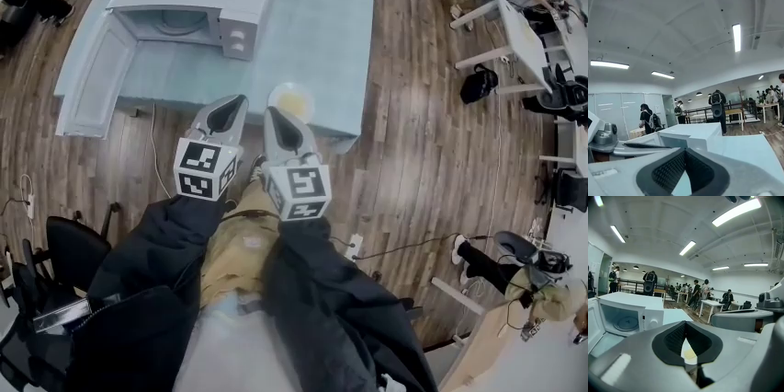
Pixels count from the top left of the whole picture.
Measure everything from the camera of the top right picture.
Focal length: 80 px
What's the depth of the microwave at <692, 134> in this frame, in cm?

Roughly 38.5 cm from the viewpoint.

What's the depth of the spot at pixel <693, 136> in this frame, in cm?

Roughly 34.0 cm from the viewpoint.

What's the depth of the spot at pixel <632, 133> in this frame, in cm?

Roughly 205.8 cm from the viewpoint.

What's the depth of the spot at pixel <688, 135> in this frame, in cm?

Roughly 37.7 cm from the viewpoint.

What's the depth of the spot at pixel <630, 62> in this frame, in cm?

Roughly 276.6 cm from the viewpoint.

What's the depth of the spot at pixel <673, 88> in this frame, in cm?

Roughly 520.9 cm from the viewpoint.

